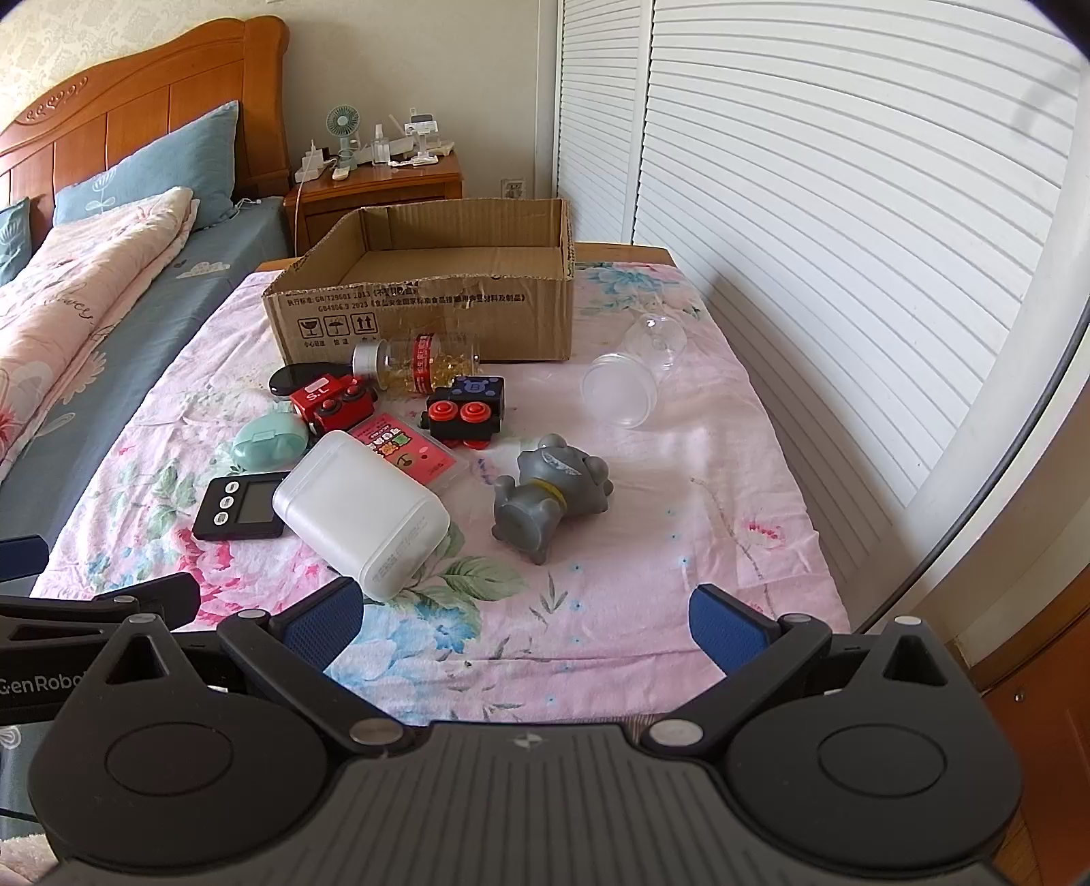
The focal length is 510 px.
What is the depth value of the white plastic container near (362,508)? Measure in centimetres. about 25 cm
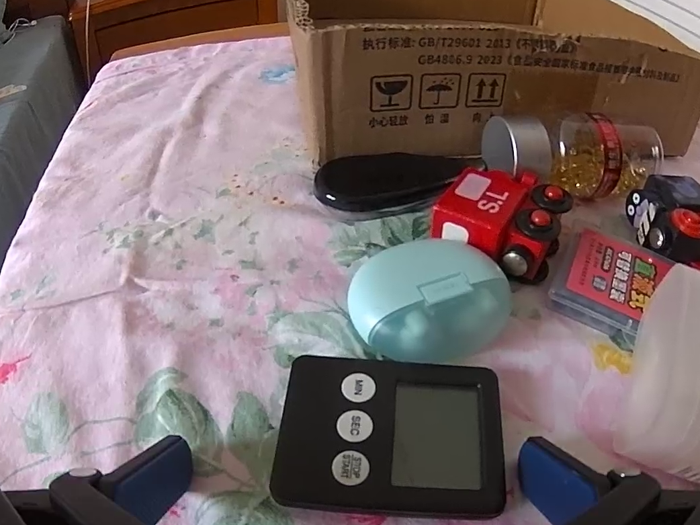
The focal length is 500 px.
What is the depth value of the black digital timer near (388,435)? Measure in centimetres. about 15 cm
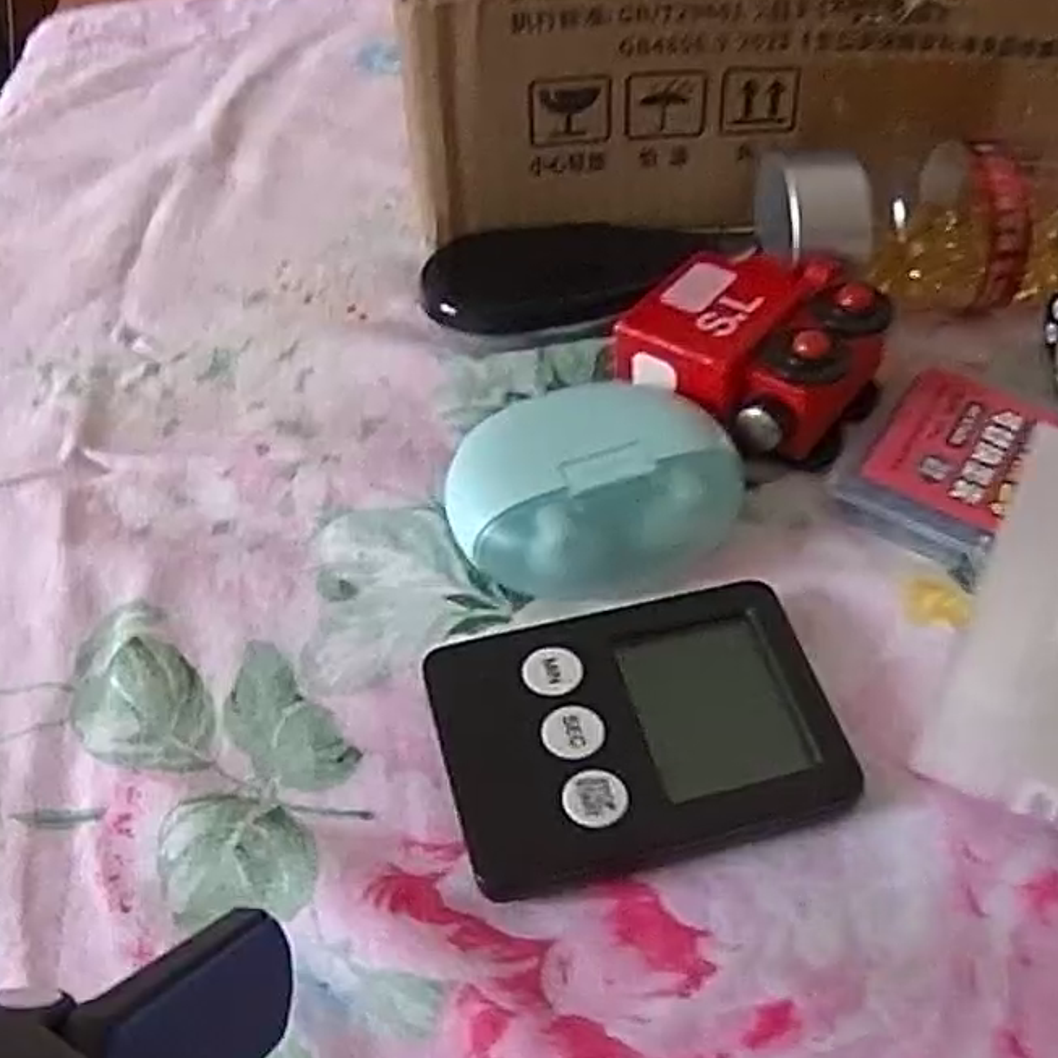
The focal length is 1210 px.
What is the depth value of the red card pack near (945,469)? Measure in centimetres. about 25 cm
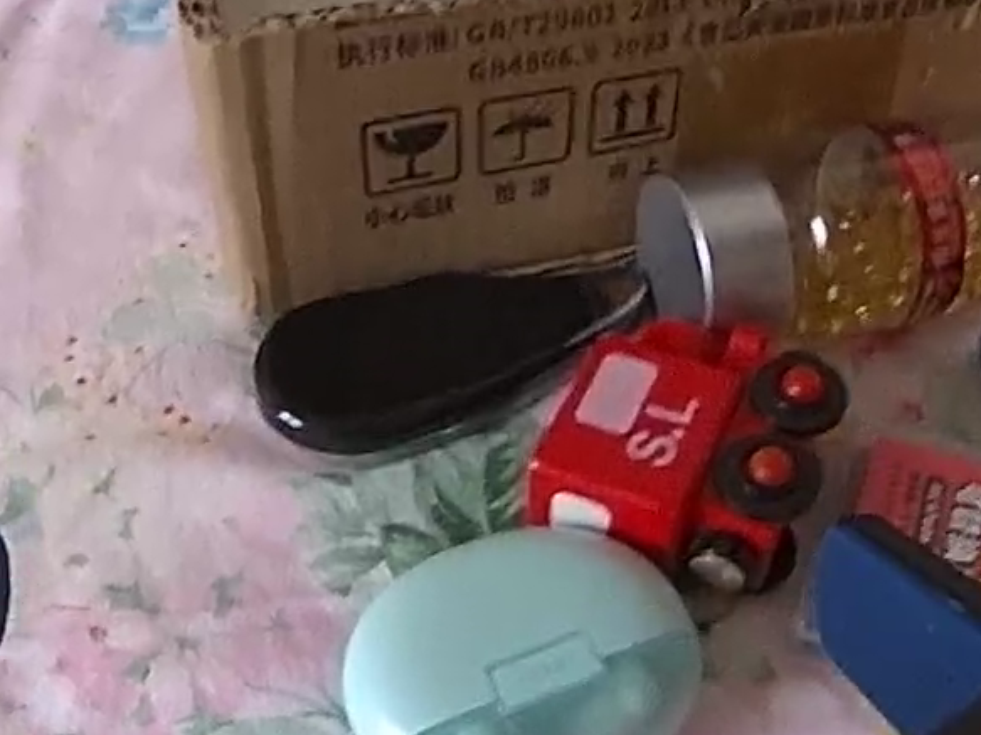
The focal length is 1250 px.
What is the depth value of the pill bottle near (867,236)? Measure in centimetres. about 24 cm
